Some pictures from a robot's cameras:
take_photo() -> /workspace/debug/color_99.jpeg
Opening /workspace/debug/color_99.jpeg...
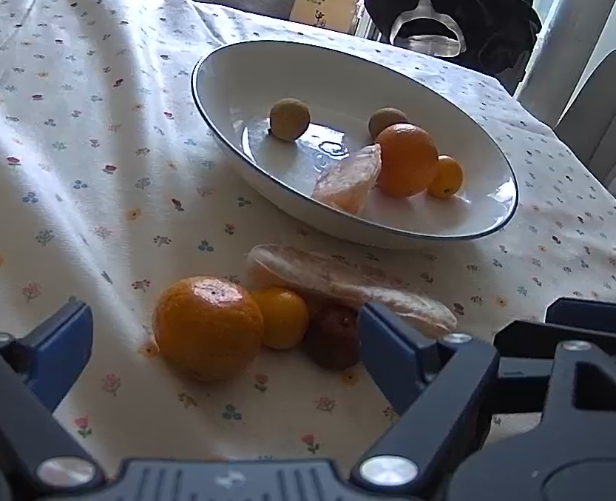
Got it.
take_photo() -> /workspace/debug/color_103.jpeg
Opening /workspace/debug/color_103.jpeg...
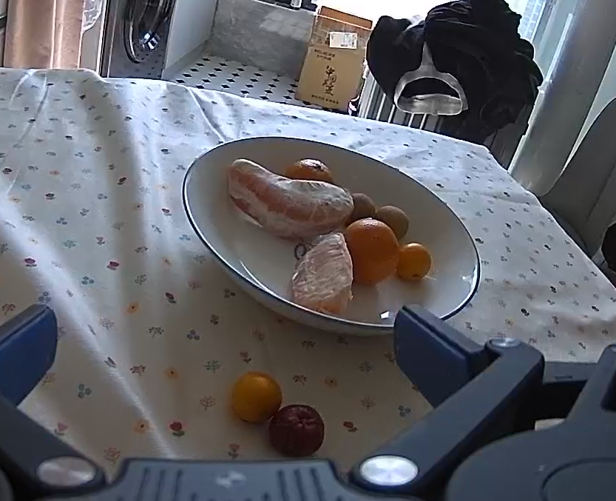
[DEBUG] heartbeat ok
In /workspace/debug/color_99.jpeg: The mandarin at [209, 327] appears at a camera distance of 7.3 inches.
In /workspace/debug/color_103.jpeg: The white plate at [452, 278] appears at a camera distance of 14.6 inches.
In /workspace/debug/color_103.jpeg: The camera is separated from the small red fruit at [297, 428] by 9.7 inches.
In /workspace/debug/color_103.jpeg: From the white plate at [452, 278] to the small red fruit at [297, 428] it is 6.8 inches.
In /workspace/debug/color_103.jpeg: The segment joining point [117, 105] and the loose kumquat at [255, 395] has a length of 12.6 inches.
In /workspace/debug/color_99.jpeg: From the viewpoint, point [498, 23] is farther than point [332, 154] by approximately 32.0 inches.
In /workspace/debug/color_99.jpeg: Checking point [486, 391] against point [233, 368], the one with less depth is point [486, 391].
